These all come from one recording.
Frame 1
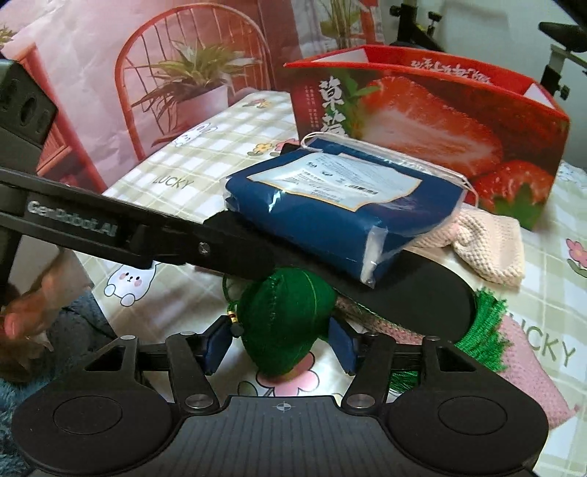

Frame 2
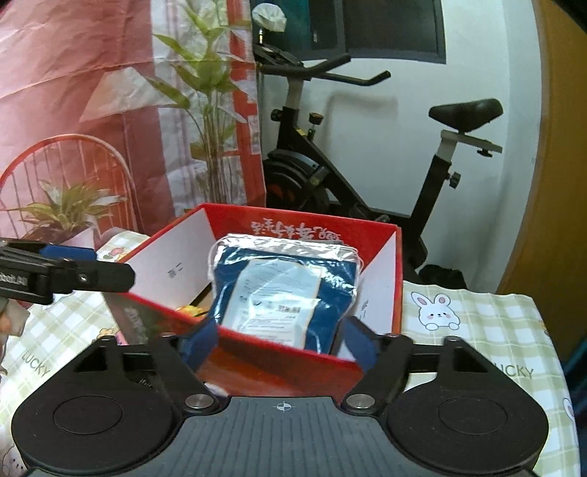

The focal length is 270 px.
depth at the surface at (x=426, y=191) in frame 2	77.5 centimeters
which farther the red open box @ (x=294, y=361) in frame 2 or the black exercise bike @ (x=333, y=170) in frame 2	The black exercise bike
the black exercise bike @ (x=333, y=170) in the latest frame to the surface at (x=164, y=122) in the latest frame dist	61.6 centimeters
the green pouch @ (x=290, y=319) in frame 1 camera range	12.6 centimeters
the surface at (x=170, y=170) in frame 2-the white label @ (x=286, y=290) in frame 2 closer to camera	The white label @ (x=286, y=290) in frame 2
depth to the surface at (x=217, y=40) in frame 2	65.4 centimeters
